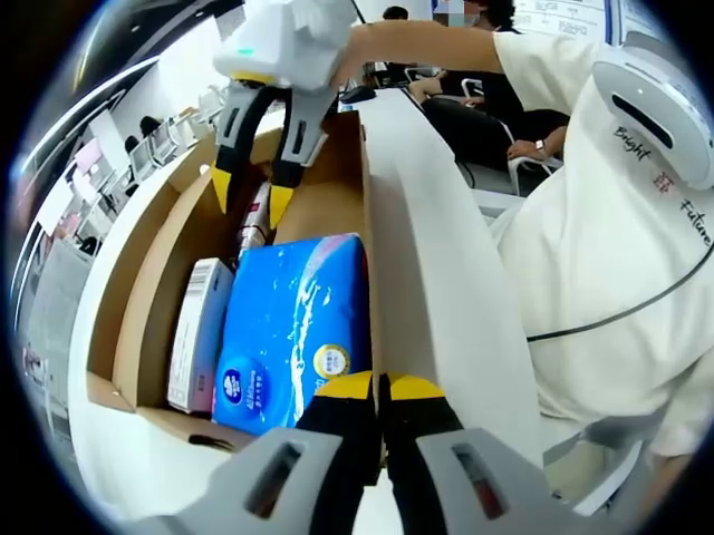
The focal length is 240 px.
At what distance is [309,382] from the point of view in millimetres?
107

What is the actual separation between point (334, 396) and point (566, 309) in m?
0.198

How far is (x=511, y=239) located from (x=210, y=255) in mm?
308

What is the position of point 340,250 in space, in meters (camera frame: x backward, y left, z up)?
(-0.150, 0.020, 0.015)

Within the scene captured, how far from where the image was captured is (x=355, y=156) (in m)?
0.253

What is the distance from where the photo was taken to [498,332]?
0.541 feet

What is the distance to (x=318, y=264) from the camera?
0.477 feet

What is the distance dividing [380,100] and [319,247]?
0.523 m

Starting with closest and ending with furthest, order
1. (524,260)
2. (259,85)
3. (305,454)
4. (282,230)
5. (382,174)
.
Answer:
(305,454)
(259,85)
(524,260)
(282,230)
(382,174)

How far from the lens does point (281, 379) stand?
109 mm

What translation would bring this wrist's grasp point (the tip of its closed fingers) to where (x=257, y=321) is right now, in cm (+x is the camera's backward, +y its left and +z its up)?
(-0.5, 6.7, 2.1)

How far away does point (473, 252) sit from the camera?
20.7 cm

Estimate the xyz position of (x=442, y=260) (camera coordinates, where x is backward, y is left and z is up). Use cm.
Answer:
(-20.6, -6.4, 1.2)

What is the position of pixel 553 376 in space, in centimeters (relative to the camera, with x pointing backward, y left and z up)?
(-15.5, -17.0, -9.7)

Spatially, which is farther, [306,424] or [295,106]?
[295,106]

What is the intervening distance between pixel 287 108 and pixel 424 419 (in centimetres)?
21.1

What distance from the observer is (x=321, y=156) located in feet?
0.823

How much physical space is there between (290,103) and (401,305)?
0.607 ft

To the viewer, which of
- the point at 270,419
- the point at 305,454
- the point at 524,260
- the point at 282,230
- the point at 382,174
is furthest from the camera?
the point at 382,174

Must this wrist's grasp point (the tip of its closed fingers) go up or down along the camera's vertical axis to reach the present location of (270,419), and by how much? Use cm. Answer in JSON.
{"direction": "down", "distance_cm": 2.7}

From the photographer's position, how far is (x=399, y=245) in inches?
8.66

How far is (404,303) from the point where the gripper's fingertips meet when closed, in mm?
75

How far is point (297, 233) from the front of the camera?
0.240 meters

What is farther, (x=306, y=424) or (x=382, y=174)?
(x=382, y=174)

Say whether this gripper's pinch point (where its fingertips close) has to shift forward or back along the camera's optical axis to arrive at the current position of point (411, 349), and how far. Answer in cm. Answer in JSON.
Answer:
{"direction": "forward", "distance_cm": 4.4}

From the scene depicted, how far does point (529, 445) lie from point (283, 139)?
30.4 cm

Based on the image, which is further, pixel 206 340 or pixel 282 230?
pixel 282 230
